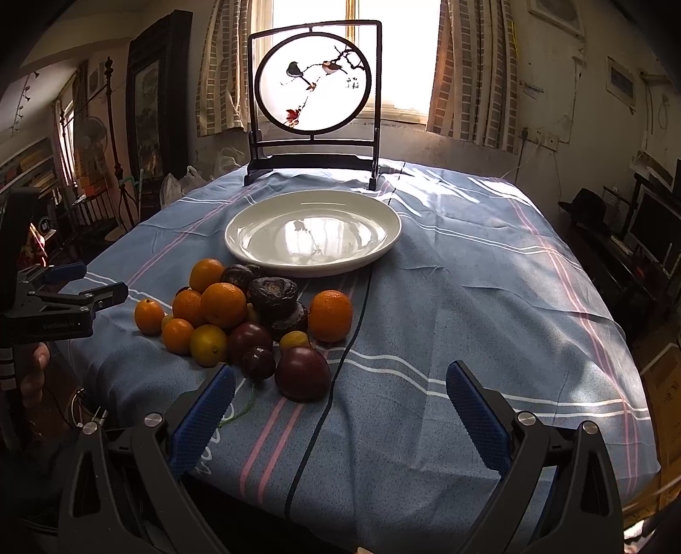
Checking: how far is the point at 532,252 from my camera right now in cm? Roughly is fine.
36cm
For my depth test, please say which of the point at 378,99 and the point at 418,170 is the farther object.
the point at 418,170
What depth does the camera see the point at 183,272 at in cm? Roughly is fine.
33cm
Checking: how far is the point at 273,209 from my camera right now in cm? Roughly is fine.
44cm
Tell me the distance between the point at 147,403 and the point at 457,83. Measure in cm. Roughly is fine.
129cm
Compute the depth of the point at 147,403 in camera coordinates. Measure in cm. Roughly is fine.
15cm
